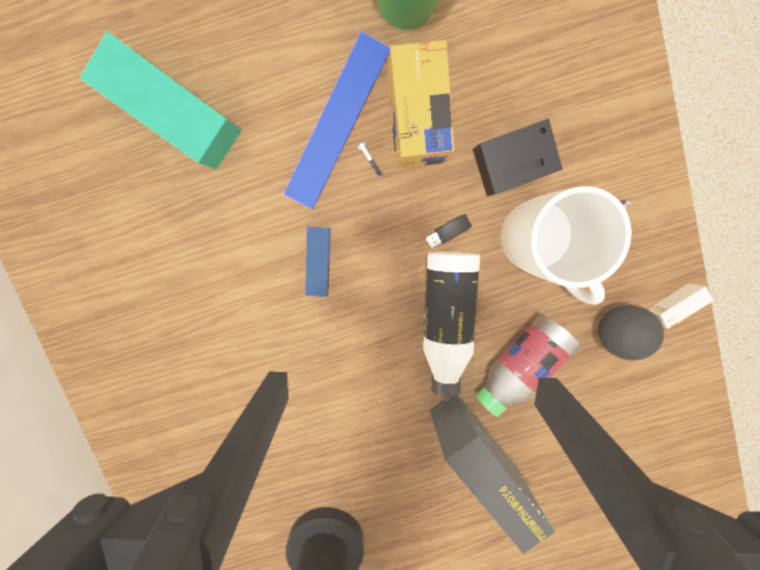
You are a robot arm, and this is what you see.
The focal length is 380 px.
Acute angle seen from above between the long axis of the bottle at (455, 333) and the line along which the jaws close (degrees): 90
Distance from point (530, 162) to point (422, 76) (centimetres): 13.1
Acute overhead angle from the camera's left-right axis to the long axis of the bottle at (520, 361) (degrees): 49
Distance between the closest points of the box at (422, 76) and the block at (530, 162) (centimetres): 3.3
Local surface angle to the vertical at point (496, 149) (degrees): 90
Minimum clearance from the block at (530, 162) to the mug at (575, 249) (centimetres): 1.6
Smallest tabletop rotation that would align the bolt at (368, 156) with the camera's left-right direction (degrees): 57
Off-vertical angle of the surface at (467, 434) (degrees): 0
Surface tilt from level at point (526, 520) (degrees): 0
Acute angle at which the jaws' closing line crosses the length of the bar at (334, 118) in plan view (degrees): 64
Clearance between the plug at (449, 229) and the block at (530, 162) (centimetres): 2.9
